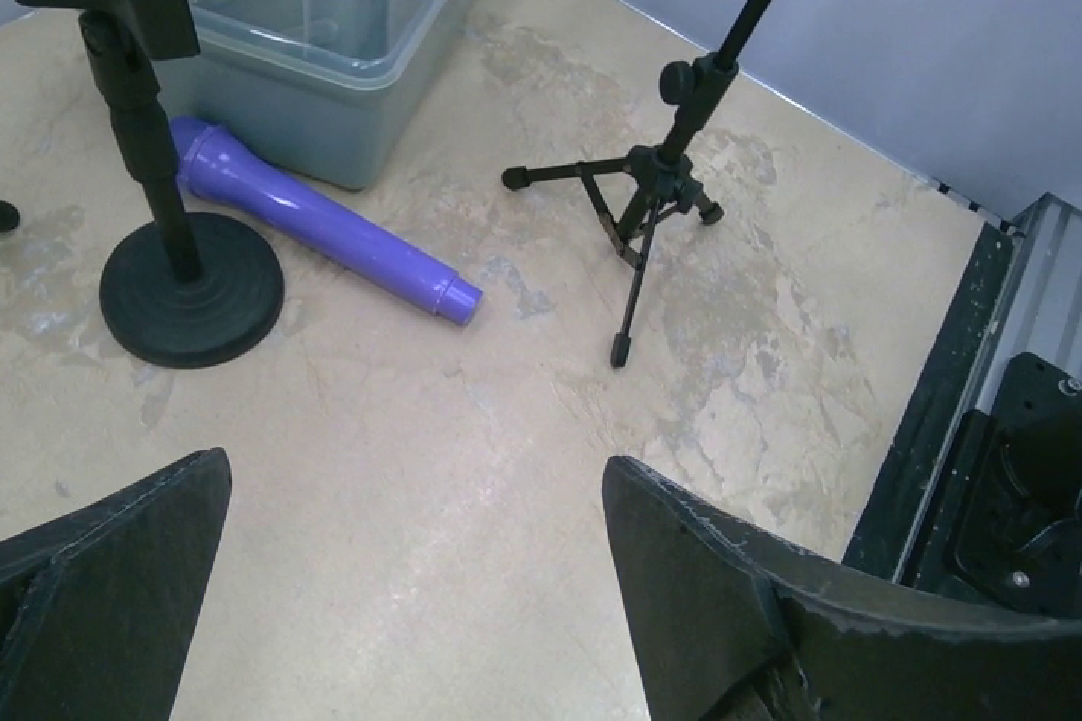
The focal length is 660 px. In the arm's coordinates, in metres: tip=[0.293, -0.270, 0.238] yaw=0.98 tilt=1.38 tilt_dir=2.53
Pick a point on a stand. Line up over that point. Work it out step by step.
Stand: at (692, 84)
Going straight down, the gripper lands at: (379, 626)
Offset right in the image: about 0.142 m
Offset up in the image: about 0.240 m
Image right, in the arm's axes = (cos(yaw), sin(yaw)) = (cos(0.98), sin(0.98)) = (0.557, 0.830)
Image up, in the arm's axes = (-sin(yaw), cos(yaw)) = (-0.830, 0.557)
Move = offset right * image right + offset up * image up = 0.142 * (0.557, 0.830) + 0.240 * (-0.830, 0.557) = (-0.120, 0.252) m
Target = tip + move = (0.293, -0.270) + (-0.120, 0.252) = (0.173, -0.018) m
Length of the move = sqrt((-0.120)^2 + 0.252^2) = 0.279 m
Lined up before the move (within 0.02 m)? 0.279 >= 0.02, so no
